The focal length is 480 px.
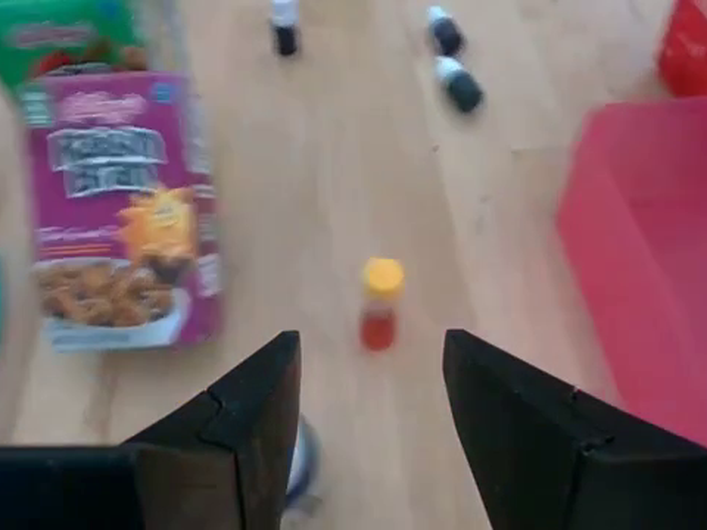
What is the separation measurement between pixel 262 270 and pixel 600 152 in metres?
0.193

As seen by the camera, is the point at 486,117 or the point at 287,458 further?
the point at 486,117

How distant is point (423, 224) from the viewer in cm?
28.5

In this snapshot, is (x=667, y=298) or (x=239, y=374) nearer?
(x=239, y=374)

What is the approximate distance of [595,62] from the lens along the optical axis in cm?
35.8

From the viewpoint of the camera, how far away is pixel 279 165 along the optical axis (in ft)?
1.009

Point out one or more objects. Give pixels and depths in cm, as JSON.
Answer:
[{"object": "tiny yellow-capped red bottle", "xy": [380, 301], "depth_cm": 20.1}]

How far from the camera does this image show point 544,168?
12.07 inches

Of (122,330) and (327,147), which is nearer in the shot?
(122,330)

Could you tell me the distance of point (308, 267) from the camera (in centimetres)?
27.0

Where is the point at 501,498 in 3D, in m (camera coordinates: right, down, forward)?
(0.025, 0.039, 0.081)

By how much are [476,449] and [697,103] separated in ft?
0.783

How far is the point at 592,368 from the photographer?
9.47 inches

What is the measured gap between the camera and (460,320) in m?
0.254

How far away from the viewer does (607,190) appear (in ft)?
0.719

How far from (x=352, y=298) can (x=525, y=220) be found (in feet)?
0.373

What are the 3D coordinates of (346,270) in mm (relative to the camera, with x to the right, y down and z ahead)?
(-4, 3, 269)

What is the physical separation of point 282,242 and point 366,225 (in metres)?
0.051
